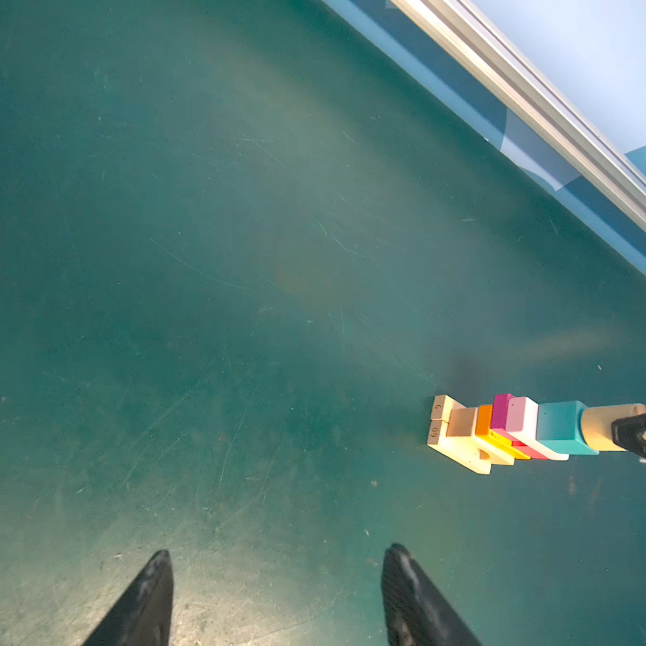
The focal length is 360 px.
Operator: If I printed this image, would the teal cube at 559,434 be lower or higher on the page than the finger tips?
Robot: Higher
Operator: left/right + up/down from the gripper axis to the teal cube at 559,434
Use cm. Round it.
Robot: Right by 21 cm and down by 8 cm
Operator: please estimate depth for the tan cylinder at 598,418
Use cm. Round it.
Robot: 25 cm
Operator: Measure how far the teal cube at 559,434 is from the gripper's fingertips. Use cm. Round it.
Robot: 27 cm
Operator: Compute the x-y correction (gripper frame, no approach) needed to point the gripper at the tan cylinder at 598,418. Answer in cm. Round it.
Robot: Right by 23 cm and down by 6 cm
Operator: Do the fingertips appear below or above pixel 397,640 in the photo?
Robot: Above
